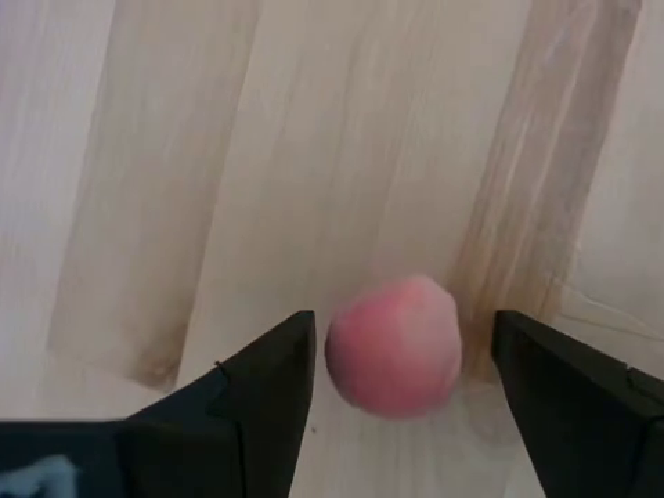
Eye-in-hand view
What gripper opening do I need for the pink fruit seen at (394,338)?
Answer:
3.2 cm
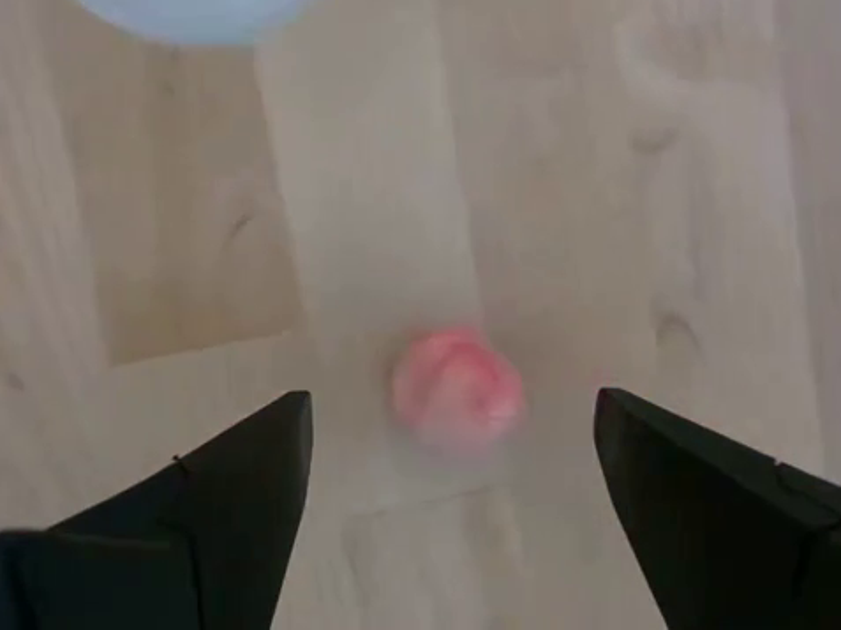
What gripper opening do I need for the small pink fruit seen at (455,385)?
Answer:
3.1 cm
